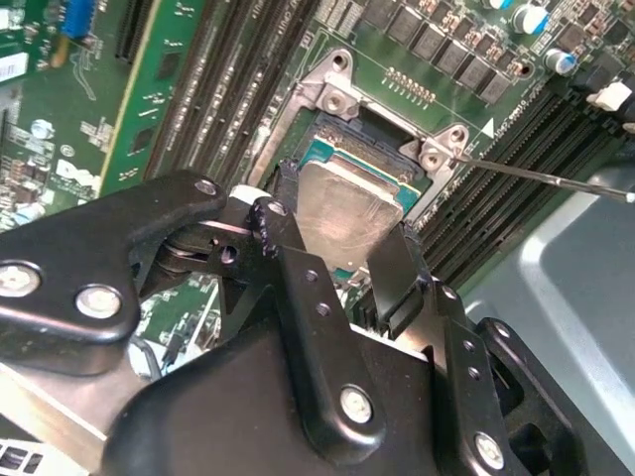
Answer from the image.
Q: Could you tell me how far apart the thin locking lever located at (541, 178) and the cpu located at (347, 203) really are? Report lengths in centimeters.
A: 6.2 centimeters
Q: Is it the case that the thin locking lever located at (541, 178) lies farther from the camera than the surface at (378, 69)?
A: no
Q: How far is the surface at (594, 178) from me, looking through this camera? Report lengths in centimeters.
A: 17.0 centimeters
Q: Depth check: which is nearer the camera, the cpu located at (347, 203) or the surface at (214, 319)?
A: the cpu located at (347, 203)
